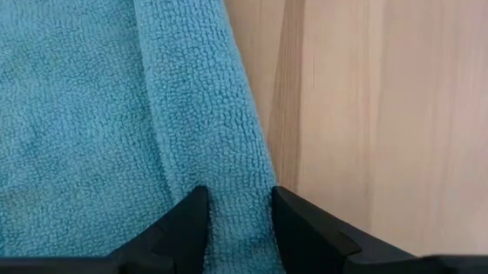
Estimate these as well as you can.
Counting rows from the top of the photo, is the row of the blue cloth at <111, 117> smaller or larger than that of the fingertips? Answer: The row number is smaller for the blue cloth at <111, 117>.
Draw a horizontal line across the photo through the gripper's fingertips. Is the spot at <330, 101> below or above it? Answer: The spot at <330, 101> appears above the gripper's fingertips in the photo.
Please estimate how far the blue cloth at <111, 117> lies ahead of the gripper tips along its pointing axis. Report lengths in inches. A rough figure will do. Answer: Approx. 1 inch.
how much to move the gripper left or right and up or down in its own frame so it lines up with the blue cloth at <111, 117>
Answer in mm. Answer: You'd move 56 millimeters to the left and 26 millimeters up.
